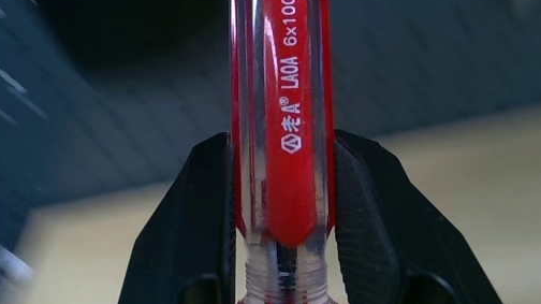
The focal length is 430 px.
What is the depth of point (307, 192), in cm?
8.3
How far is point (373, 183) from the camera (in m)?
0.075
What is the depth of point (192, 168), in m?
0.085
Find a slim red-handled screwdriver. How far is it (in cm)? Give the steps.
Location: (281, 138)
Endpoints: (233, 155), (333, 153)
Span in pixels = sqrt((333 - 233)^2 + (155 - 153)^2) = 100 px
Actual span ≈ 2.1 cm
Depth = focal length * actual span / span in pixels = 430 * 2.1 / 100 = 9.0 cm
